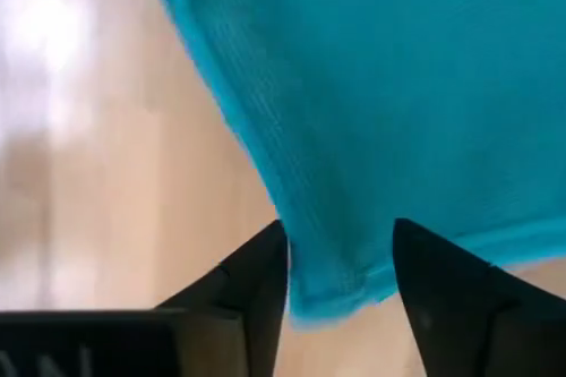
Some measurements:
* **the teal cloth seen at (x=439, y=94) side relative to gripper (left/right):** Right
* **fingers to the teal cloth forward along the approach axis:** 3 cm
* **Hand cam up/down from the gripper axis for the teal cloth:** Up
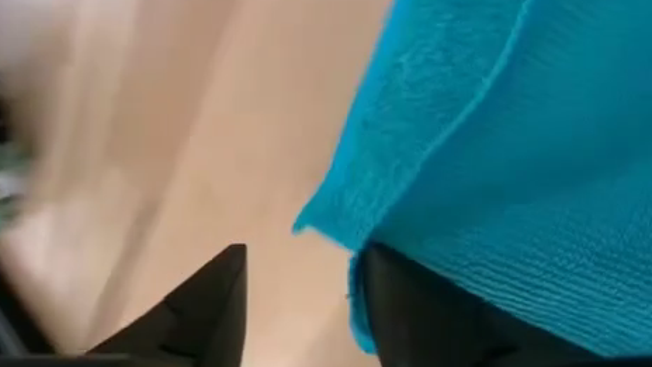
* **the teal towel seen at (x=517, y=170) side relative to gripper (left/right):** Right
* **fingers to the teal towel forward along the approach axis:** 2 cm
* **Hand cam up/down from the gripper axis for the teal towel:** Up
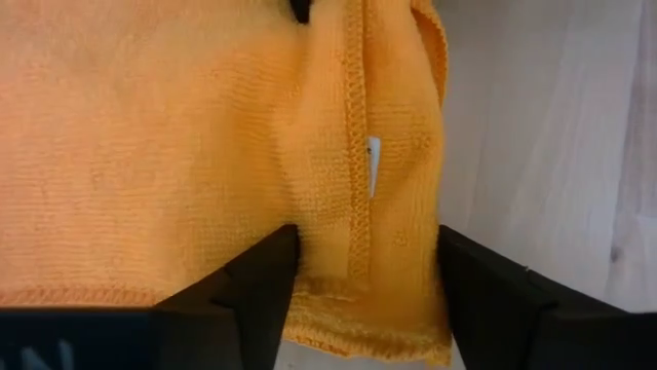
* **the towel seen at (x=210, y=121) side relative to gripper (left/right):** Left
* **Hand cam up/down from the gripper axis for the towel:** Up
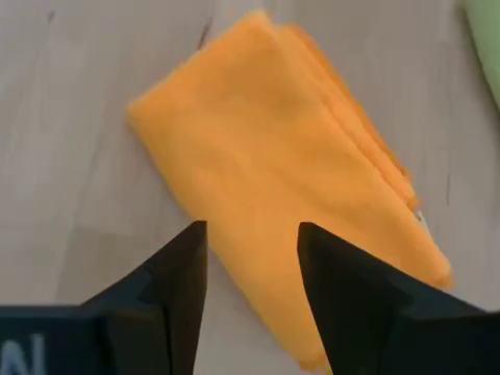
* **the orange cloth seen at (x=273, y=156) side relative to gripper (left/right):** Right
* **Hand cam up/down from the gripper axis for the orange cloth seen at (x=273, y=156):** Up
